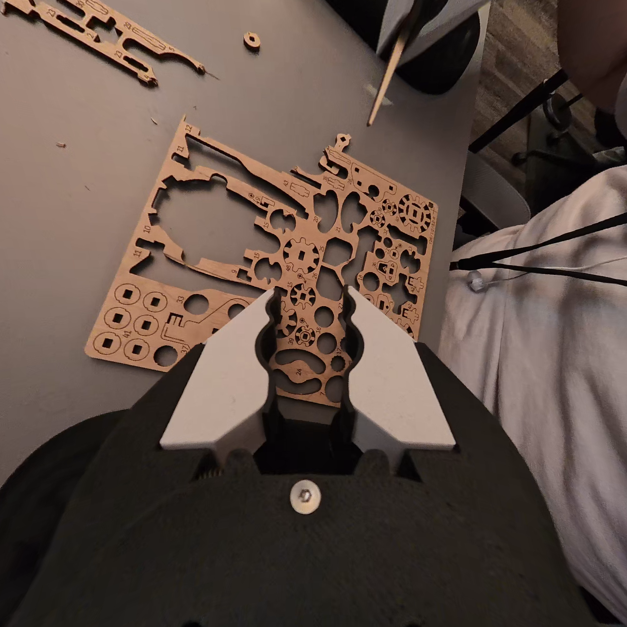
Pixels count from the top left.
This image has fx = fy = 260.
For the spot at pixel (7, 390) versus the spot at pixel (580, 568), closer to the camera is the spot at pixel (7, 390).
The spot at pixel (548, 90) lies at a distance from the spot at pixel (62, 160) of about 82.3 cm.
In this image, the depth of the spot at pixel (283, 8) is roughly 18.7 cm.
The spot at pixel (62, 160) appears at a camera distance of 12.8 cm.
